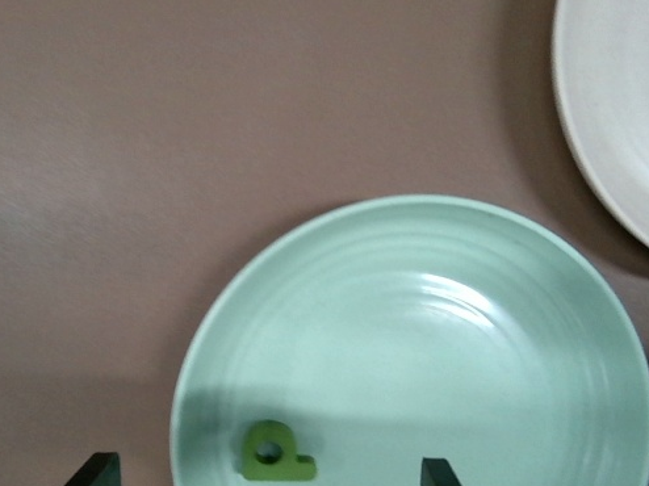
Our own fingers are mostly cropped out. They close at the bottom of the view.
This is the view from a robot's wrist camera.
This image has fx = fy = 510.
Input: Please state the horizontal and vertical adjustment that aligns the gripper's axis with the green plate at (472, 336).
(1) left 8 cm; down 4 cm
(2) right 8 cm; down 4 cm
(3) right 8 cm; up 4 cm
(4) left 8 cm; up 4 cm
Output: 3
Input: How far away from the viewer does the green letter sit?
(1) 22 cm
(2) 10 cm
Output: 1
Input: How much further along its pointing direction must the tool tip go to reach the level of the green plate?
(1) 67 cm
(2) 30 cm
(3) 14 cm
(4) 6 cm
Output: 4
